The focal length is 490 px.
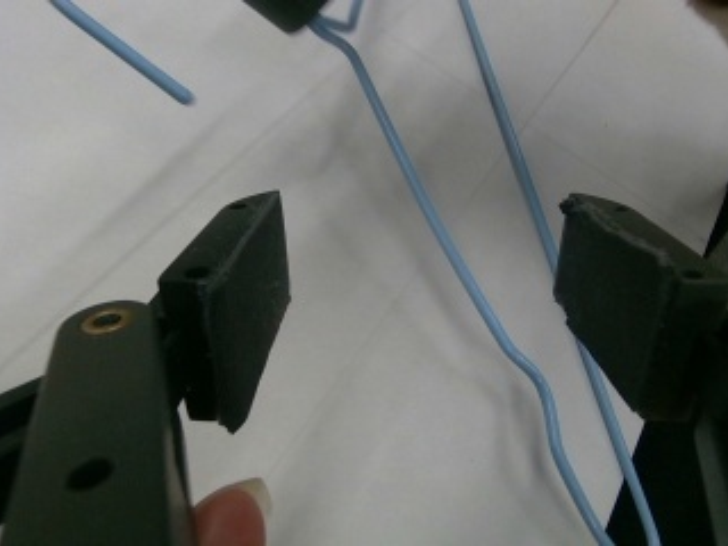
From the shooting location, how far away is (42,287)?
6.97 inches

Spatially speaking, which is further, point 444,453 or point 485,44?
point 485,44

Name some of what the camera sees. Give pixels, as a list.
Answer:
- blue wire (442, 244)

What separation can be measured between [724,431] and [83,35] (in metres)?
0.28

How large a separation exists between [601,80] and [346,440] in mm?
241

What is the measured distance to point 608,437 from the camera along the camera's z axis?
0.18 m

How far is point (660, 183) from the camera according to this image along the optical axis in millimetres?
245

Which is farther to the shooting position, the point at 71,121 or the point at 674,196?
the point at 674,196

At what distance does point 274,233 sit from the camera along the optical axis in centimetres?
10.5

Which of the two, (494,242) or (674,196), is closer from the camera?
(494,242)

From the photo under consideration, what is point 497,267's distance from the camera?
0.685 feet

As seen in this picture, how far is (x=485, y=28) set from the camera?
27.6 cm

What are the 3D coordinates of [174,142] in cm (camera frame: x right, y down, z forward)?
(-8.0, -5.6, 21.2)

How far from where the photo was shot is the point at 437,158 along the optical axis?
0.23 meters

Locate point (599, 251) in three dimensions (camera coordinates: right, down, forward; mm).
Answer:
(47, -4, 96)

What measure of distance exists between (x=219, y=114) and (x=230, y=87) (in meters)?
0.02

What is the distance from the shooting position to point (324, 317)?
7.40 inches

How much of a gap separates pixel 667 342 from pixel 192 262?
0.08 m
